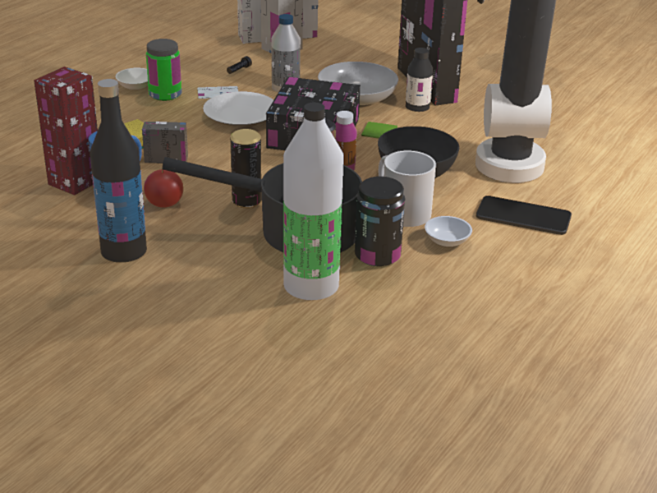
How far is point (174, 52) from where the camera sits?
2223mm

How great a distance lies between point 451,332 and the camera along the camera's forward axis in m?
1.62

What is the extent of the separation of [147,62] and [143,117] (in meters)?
0.12

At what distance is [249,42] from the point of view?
2543 mm

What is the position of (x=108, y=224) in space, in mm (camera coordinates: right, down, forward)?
(-351, -35, 1723)

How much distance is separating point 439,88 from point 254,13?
519 millimetres

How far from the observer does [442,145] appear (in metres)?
2.05

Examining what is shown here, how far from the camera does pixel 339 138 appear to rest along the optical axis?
199.0cm

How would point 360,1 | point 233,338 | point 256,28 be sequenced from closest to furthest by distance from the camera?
point 233,338 < point 256,28 < point 360,1

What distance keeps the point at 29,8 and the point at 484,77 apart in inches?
45.50

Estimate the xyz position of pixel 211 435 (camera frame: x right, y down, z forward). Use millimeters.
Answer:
(-155, 250, 1424)

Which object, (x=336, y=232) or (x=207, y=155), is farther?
(x=207, y=155)

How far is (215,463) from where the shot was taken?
4.532 feet

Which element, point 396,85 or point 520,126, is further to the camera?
point 396,85

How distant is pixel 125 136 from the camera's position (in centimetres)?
166.4

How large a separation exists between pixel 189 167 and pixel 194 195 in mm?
155

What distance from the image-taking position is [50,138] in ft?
6.23

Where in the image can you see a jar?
(163,69)
